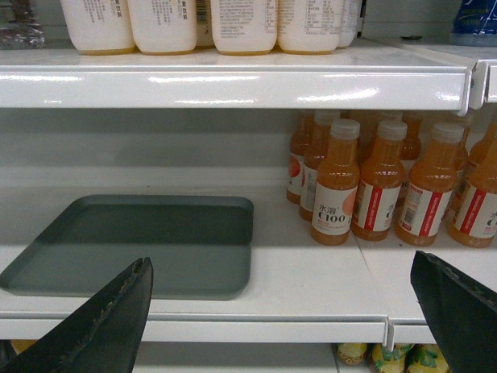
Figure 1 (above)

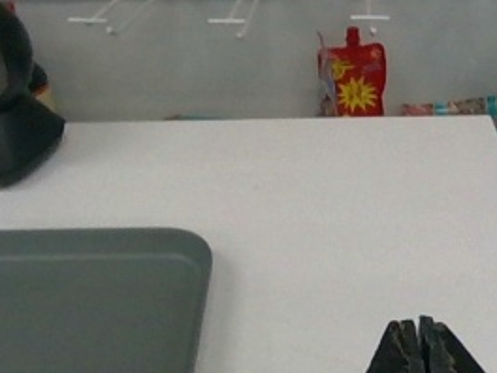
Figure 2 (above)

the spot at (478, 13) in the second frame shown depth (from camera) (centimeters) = 103.9
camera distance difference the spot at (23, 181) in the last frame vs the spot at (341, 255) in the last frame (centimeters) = 10.3
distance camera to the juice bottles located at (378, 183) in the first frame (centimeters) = 48.8
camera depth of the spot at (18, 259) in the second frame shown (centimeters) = 50.2
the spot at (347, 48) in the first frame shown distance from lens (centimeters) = 41.4
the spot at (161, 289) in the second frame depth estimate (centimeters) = 46.5
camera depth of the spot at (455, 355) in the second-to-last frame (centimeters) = 8.3
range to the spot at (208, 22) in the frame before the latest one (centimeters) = 34.8
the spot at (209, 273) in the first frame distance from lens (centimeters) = 45.9
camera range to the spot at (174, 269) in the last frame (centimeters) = 47.9
